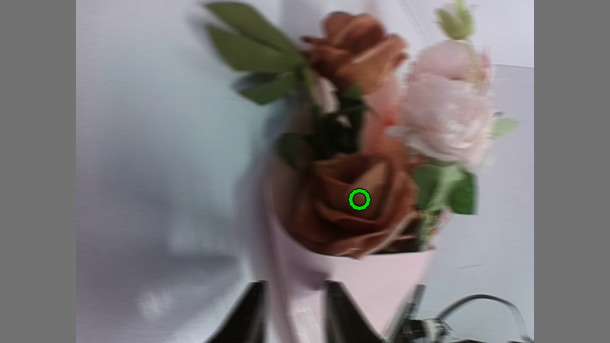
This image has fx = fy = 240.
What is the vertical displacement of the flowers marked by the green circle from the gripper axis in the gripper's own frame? Up 3.7 cm
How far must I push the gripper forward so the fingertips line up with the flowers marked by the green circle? 1.4 cm
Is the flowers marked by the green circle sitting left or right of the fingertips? Right
